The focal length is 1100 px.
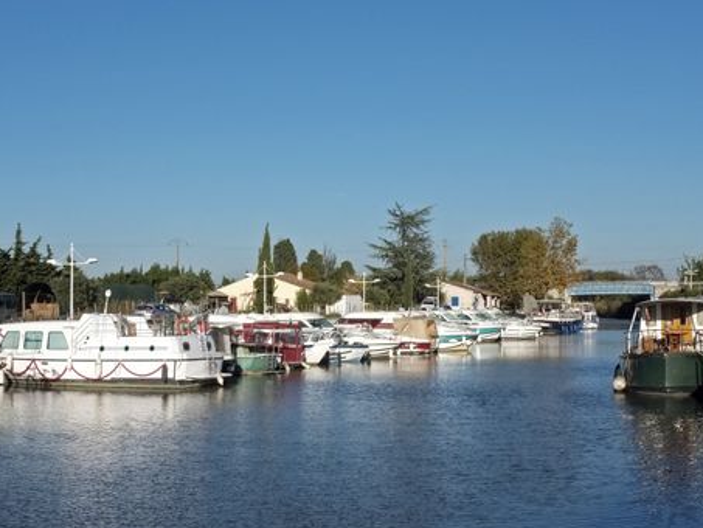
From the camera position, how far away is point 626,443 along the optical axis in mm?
28408

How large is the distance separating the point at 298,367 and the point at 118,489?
107 ft

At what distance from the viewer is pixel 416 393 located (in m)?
43.3

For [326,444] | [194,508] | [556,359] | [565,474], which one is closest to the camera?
[194,508]

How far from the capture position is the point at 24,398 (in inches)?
1582

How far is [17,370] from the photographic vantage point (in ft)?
145

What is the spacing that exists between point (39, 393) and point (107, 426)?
10.9 m

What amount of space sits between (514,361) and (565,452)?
127 feet

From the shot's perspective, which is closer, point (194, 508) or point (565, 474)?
point (194, 508)

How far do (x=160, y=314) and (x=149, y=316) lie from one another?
207cm

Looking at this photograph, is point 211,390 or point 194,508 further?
point 211,390

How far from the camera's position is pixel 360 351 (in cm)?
6095

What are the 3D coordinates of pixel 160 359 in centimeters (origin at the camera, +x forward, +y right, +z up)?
(4236, -737, -369)

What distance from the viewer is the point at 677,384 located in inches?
1508

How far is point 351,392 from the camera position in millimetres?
43635

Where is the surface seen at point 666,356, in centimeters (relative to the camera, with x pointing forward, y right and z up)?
(3811, 1075, -316)

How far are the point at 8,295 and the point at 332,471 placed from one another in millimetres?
57932

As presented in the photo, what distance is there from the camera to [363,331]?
2670 inches

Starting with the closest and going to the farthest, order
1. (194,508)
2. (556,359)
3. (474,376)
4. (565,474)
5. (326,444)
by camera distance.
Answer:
(194,508) < (565,474) < (326,444) < (474,376) < (556,359)

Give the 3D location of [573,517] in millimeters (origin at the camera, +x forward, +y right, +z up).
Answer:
(18999, 3787, -4338)

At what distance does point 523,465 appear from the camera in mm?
24770

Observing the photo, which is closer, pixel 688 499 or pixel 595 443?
pixel 688 499

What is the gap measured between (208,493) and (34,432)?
11110mm
